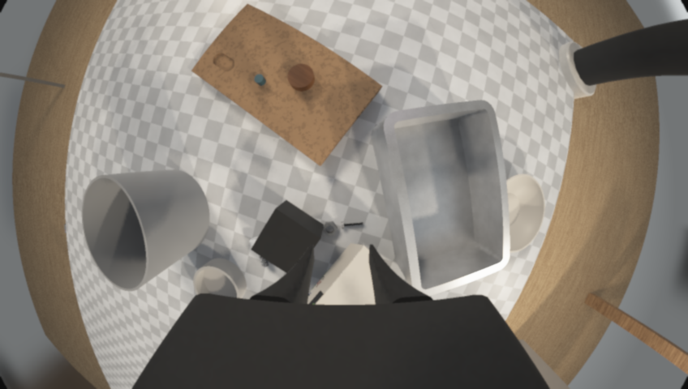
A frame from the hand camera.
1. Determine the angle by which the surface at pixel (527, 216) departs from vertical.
50°
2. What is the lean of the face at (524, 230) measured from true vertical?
45°
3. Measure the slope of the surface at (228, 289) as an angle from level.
0°
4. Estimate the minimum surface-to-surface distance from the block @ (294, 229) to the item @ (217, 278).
2.1 inches
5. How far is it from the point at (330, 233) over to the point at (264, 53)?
7.4 inches
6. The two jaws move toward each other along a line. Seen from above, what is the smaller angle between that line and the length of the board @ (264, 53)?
37°
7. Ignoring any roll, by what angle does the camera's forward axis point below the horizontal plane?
82°
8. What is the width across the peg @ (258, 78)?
0.3 inches
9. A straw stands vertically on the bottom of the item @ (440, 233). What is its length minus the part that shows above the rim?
2.2 inches
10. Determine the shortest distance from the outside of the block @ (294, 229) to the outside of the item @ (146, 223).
2.6 inches
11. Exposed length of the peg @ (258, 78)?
0.4 inches
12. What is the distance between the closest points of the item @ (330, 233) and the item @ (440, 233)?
2.0 inches
